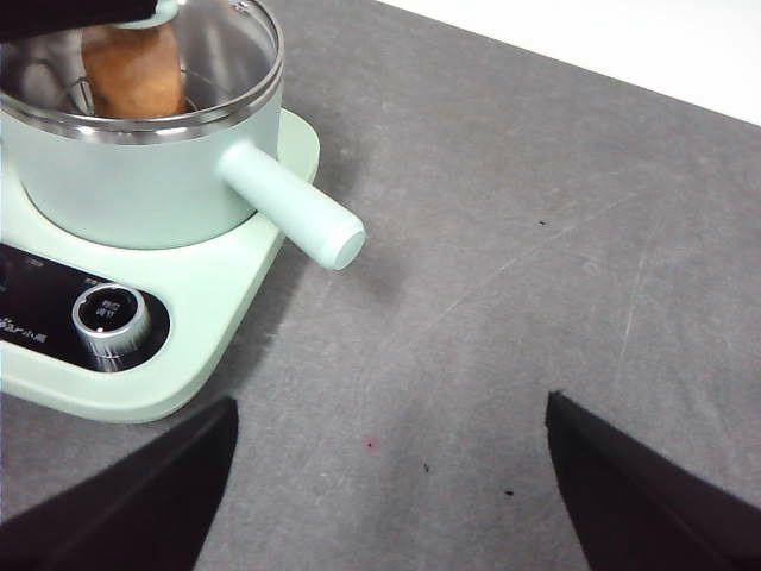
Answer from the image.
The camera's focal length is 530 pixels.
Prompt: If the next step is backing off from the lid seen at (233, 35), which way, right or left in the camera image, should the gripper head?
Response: Right.

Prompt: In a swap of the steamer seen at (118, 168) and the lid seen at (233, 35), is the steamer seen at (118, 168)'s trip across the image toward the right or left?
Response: Right.

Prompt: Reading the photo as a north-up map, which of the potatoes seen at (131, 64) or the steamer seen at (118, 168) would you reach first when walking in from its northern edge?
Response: The potatoes.

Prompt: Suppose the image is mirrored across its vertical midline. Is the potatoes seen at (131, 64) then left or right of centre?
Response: Right.

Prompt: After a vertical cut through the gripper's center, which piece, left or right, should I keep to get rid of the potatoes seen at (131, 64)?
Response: Right.

